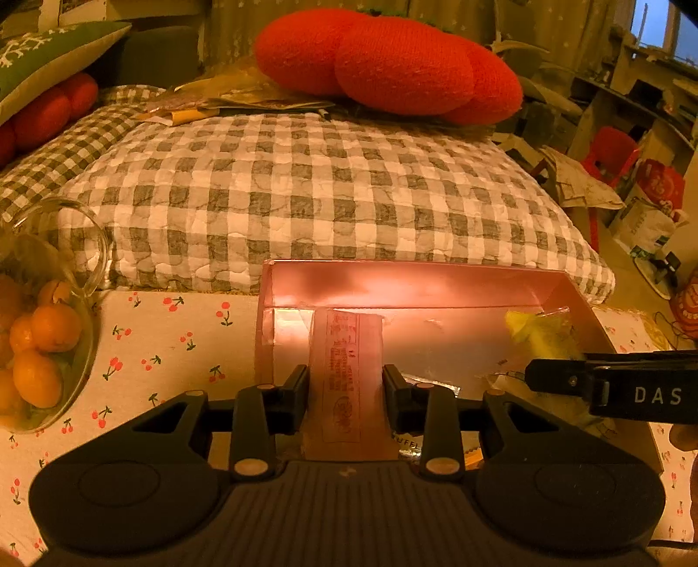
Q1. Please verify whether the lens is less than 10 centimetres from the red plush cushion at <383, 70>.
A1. Nope

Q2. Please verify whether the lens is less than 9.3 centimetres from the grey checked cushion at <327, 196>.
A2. Nope

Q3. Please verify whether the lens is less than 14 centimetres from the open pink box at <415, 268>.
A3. Nope

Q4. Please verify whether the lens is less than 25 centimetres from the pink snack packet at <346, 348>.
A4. Yep

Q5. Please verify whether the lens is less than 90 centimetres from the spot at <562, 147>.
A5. Nope

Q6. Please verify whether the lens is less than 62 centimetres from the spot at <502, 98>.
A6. Yep

